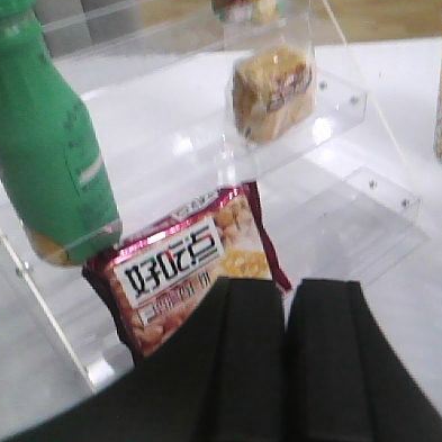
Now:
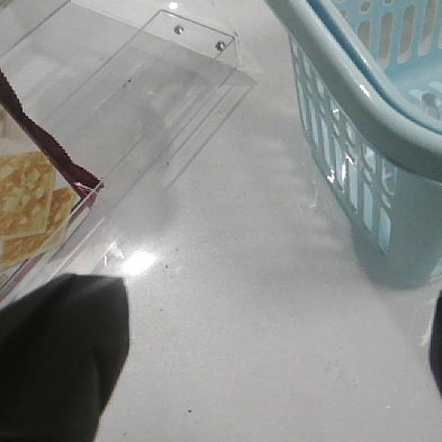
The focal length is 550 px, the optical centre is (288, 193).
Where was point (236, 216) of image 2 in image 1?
[397, 346]
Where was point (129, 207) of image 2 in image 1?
hidden
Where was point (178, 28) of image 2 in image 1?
[372, 183]
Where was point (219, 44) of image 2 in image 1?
[405, 202]
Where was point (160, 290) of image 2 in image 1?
hidden
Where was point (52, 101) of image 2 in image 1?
hidden
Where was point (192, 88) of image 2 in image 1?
[374, 231]
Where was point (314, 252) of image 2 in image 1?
out of view
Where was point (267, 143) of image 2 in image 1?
[432, 291]
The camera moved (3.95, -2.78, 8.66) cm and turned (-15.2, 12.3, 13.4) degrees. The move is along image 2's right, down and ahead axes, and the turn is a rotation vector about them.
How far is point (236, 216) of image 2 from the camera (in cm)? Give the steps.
Same point in image 1: (397, 346)
Lens distortion: small
With the camera's turn undone = (397, 346) rotated by (15.2, -12.3, -13.4) degrees = (290, 181)
Disparity in x = 290 - 236 = 54 px
Pixels from centre = 290 - 288 = 2 px
Depth = (focal length * move right - pixels from centre * move ahead) / disparity = (550 * 3.95 - 2 * 8.66) / 54 = (2172.5 - 17.32) / 54 = 2155.18 / 54 = 39.9 cm
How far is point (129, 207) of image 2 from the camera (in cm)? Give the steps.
Same point in image 1: hidden, so can't triangulate
Depth ≈ 41.2 cm
